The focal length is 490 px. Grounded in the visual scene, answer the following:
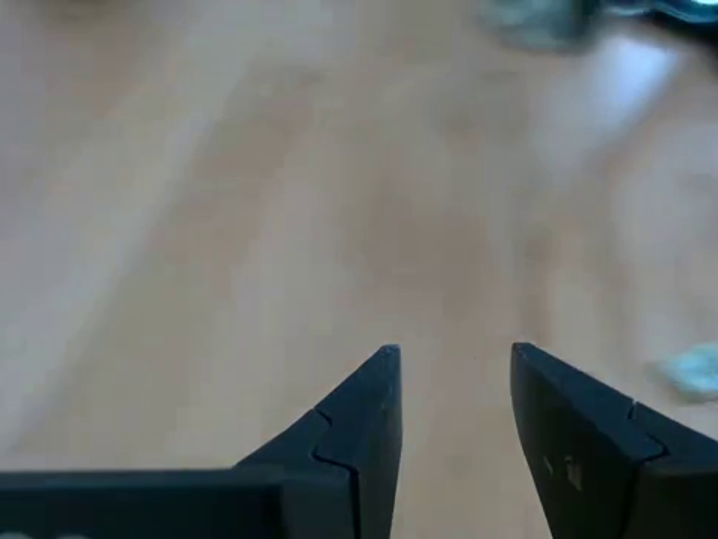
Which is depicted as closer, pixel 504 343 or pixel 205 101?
pixel 504 343

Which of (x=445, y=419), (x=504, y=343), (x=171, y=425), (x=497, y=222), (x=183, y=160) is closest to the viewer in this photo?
(x=171, y=425)

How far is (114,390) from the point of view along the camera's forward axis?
0.607ft

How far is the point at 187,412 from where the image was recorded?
0.185m

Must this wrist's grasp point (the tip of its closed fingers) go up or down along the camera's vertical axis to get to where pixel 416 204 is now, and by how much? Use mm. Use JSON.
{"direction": "up", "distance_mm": 57}

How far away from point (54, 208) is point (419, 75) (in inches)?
9.52

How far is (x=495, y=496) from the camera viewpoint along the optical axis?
0.620 ft

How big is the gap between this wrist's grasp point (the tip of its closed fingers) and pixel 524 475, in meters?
0.120

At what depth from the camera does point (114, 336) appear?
19.6 cm

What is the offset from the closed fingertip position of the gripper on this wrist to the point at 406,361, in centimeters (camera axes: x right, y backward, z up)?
(0.0, -10.7, -2.1)

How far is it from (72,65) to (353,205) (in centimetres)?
16.9

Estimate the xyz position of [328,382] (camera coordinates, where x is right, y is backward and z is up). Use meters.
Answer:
(-0.012, -0.203, -0.047)

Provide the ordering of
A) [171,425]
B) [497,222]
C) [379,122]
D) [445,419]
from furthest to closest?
[379,122]
[497,222]
[445,419]
[171,425]

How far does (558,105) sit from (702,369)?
8.78 inches

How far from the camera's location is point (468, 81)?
35.8 centimetres

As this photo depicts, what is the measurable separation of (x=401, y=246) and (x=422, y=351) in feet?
0.196

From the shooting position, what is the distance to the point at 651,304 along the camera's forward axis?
0.877 feet

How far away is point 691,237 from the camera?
312 mm

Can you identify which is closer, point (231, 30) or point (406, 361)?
point (406, 361)

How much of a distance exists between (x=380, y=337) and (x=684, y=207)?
264 millimetres

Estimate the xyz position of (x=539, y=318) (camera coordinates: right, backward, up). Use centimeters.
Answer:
(9.4, -24.5, -2.5)

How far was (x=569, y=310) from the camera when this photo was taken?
0.252 m

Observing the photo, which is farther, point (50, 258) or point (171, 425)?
point (50, 258)

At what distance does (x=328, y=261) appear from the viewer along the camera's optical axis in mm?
237

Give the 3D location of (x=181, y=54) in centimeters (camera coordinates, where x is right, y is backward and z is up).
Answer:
(-10.5, -30.1, 12.8)

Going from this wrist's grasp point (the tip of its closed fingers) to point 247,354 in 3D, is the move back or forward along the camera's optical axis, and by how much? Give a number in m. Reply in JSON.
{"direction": "forward", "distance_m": 0.095}

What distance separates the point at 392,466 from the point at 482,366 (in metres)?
0.144
